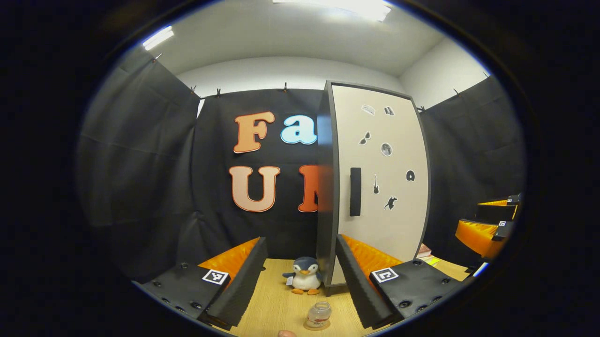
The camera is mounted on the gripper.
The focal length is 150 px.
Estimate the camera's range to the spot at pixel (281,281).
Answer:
around 53.3 cm
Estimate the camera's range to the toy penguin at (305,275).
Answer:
around 43.3 cm
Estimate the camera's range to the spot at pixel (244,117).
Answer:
around 92.4 cm
